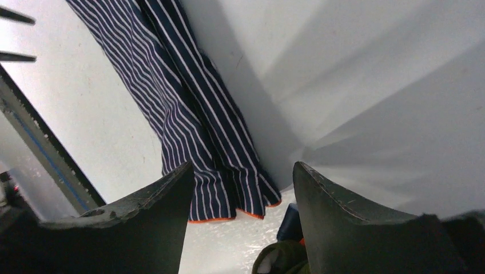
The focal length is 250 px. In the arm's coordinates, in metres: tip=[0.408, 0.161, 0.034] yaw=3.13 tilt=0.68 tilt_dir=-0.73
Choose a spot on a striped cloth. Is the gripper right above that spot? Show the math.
Striped cloth: pixel (140, 29)
Spot straight below the gripper: (262, 150)
Error right in the image ~ -0.089 m
Error up in the image ~ 0.074 m
Image right, in the arm's axes = (cos(yaw), sin(yaw)) = (cos(3.13), sin(3.13)) = (-1.000, 0.012)
Image up, in the arm's axes = (-sin(yaw), cos(yaw)) = (-0.012, -1.000)
Move = error right * image right + error up * image up = -0.089 * (-1.000, 0.012) + 0.074 * (-0.012, -1.000) = (0.088, -0.075) m
Goal = tip + move = (0.408, 0.161) + (0.088, -0.075) = (0.496, 0.086) m
Length of the move = sqrt(0.088**2 + (-0.075)**2) = 0.116 m
Lined up (within 0.02 m)? 0.116 >= 0.02, so no
